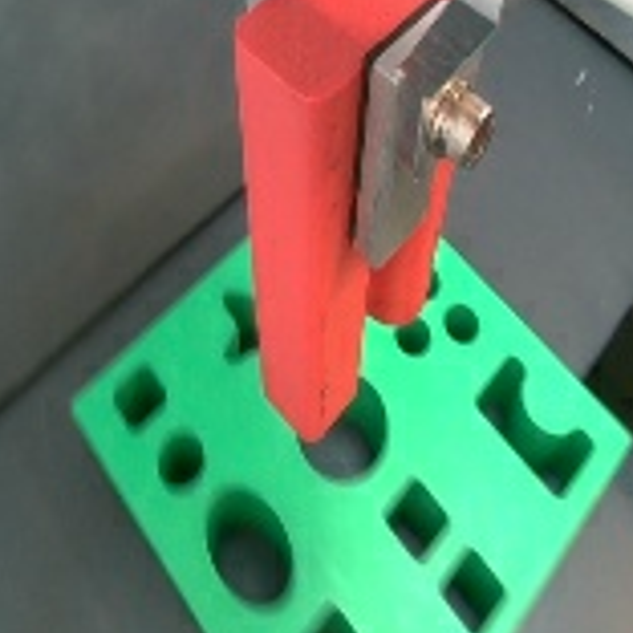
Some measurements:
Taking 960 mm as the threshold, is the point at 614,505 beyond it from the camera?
no
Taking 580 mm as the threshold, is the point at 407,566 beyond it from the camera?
no
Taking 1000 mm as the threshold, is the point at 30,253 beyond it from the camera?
no
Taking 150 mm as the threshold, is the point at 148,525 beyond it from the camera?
yes
